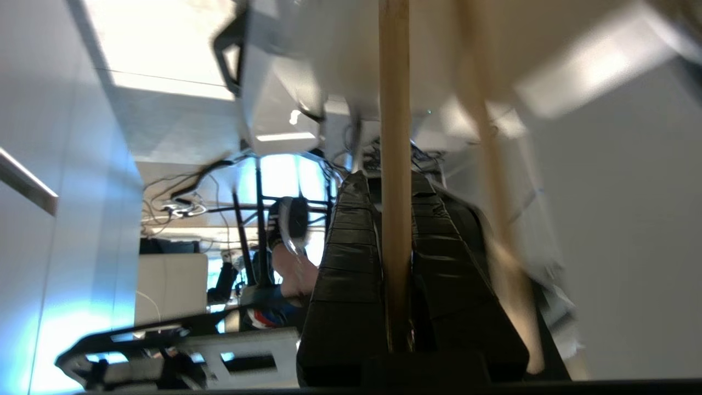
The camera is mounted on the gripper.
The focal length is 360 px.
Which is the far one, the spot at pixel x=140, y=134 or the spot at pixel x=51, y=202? the spot at pixel x=140, y=134
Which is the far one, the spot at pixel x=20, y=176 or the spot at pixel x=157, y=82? the spot at pixel x=157, y=82
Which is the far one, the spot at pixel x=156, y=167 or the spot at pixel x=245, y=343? the spot at pixel x=156, y=167
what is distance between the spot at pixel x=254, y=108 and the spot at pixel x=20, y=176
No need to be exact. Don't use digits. thirty-six centimetres
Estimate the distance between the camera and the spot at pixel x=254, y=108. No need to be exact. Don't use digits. sixty-seven centimetres
